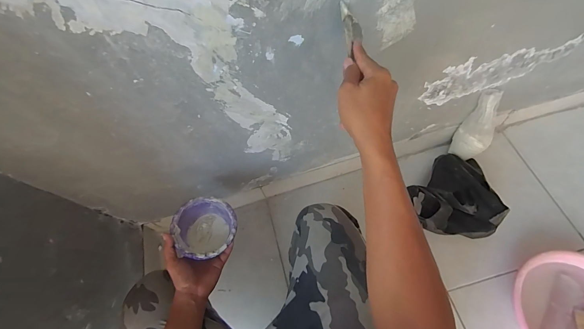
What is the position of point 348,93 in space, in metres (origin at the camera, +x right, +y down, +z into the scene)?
(0.068, -0.086, 0.346)

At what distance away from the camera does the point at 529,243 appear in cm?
80.4

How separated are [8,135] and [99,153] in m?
0.12

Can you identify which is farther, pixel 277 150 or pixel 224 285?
pixel 224 285

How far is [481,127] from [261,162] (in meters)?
0.61

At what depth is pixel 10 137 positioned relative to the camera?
408mm

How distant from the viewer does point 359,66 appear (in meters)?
0.38

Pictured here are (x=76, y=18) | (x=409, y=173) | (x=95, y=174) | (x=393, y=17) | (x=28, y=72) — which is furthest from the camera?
(x=409, y=173)

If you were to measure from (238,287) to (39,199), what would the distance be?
1.710 feet

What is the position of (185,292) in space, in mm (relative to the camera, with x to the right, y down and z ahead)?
(-193, 230, 514)

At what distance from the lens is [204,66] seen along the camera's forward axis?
413 mm

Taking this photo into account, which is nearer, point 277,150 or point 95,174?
point 95,174

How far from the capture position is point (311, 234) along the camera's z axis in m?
0.59

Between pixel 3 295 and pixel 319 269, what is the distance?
489 mm

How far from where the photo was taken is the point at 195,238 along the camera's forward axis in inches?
23.96

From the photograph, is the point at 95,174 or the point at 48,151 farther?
the point at 95,174

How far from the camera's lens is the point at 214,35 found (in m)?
0.38

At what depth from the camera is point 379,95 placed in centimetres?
33.7

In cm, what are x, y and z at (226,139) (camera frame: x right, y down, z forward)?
(-13.5, -5.1, 58.3)

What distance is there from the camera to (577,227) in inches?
32.46

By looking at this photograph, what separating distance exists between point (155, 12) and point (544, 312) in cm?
100.2

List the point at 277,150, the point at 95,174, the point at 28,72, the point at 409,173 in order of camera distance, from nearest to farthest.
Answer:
the point at 28,72
the point at 95,174
the point at 277,150
the point at 409,173
